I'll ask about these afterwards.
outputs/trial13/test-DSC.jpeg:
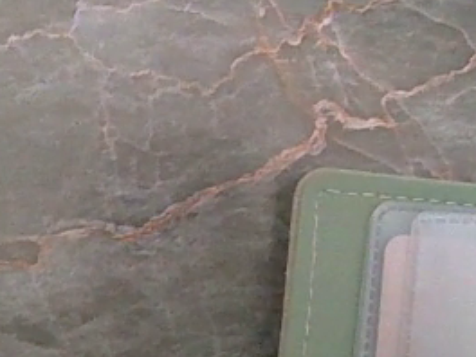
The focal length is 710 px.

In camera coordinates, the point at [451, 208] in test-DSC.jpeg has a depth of 11.8 cm.
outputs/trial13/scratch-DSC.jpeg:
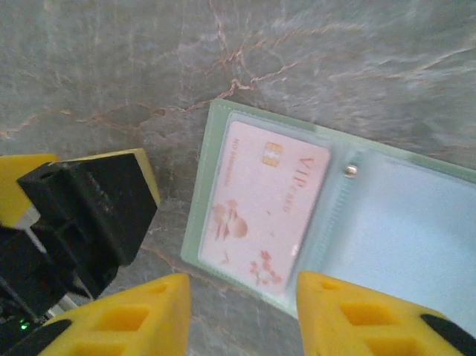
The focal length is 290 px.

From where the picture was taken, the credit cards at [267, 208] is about 15.3 cm away.
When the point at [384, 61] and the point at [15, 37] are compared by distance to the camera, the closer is the point at [384, 61].
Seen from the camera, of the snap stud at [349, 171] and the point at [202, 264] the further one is the point at [202, 264].
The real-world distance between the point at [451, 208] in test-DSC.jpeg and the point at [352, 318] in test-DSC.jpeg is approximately 2.4 cm.
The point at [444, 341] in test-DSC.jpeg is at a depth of 11.7 cm.
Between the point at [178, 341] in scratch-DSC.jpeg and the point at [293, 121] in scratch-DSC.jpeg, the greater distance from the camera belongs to the point at [293, 121] in scratch-DSC.jpeg.
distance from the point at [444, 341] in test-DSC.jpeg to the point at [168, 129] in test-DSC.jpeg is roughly 5.8 cm
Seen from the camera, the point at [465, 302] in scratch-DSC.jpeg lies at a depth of 12.2 cm.
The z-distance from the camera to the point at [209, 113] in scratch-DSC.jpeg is 15.9 cm.
